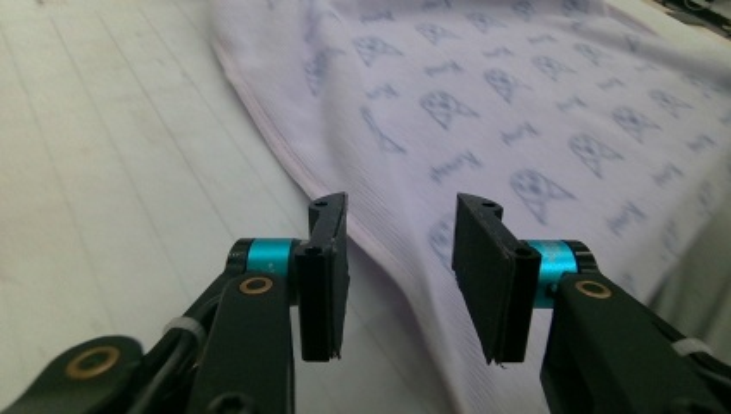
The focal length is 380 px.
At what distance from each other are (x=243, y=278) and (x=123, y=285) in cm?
6.3

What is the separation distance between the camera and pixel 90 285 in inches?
4.27

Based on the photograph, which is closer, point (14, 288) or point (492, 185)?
point (14, 288)

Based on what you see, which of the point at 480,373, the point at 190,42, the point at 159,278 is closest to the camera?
the point at 480,373

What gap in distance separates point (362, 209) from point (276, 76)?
0.082 meters

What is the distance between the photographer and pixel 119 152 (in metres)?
0.140

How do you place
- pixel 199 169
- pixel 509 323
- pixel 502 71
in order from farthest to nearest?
pixel 502 71
pixel 199 169
pixel 509 323

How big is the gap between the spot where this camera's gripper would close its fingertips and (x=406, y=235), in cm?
0.8

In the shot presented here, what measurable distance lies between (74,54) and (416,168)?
0.162m

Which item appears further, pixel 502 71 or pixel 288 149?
pixel 502 71

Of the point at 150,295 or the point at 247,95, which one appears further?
the point at 247,95

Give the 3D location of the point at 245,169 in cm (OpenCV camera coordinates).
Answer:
(-4.7, -1.4, 14.6)

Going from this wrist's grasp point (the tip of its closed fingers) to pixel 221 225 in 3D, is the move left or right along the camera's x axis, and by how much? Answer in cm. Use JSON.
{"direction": "left", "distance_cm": 5.9}

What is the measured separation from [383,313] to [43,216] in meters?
0.112

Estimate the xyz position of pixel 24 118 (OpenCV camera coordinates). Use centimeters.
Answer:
(-13.0, -3.4, 14.1)

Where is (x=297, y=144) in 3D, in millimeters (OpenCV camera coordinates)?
(-27, -24, 146)

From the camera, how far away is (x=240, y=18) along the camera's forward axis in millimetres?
194

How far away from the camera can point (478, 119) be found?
0.616 ft

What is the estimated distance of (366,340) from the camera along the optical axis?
115 mm

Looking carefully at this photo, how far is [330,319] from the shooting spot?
7.2cm

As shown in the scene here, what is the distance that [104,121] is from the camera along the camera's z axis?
14.7cm

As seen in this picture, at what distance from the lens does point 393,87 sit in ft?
0.622

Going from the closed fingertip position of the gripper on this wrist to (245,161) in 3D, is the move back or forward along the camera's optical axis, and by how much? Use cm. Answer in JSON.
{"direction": "forward", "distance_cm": 3.5}

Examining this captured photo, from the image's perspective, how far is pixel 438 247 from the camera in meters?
0.128

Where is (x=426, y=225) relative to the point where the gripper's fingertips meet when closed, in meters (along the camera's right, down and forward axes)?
(0.012, -0.001, 0.021)

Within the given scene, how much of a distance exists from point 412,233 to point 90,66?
0.529 feet

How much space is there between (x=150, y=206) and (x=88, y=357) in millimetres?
86
